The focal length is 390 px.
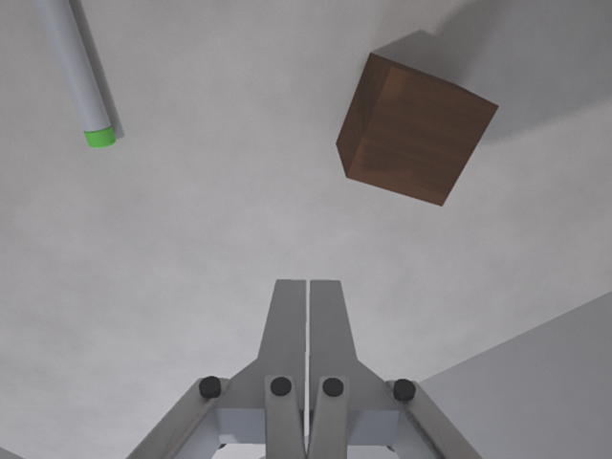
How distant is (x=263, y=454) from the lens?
0.407 m

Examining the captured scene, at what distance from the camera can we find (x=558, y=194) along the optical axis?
26.1 cm

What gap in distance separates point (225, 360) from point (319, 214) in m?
0.161

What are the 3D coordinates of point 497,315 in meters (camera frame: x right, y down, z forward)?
(0.156, 0.070, 0.316)

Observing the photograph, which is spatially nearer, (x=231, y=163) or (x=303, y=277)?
(x=231, y=163)

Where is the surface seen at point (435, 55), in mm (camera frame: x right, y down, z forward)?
(72, -96, 215)

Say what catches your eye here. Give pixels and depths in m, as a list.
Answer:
- marker (76, 71): 0.200 m
- cube (410, 130): 0.181 m

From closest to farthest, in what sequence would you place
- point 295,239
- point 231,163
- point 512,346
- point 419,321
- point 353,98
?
point 353,98, point 231,163, point 295,239, point 419,321, point 512,346

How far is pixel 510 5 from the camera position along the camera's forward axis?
203mm

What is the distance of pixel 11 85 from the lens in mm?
216

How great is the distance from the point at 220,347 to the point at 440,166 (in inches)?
9.14

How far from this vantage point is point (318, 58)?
0.701 feet

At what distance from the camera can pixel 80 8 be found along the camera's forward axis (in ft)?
0.650

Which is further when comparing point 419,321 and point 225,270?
point 419,321

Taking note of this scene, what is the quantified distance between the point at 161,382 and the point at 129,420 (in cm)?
6.7

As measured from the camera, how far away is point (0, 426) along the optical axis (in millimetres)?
369

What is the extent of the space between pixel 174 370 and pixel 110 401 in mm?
76

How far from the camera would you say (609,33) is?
21.2 centimetres
